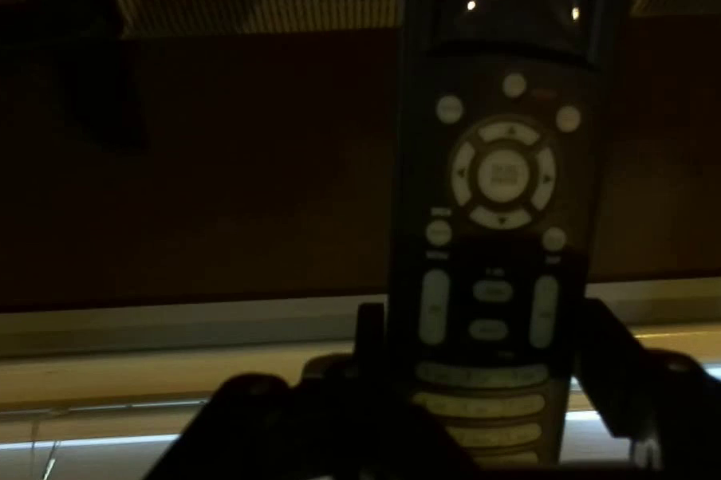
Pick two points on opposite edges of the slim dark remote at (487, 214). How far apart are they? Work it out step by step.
Real span ≈ 4.7 cm
Opposite edges: (394, 209), (591, 221)
Span in the image = √((591 - 394)² + (221 - 209)²) = 197 px
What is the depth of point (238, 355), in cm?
41.5
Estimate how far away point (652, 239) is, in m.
0.456
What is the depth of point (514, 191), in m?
0.132
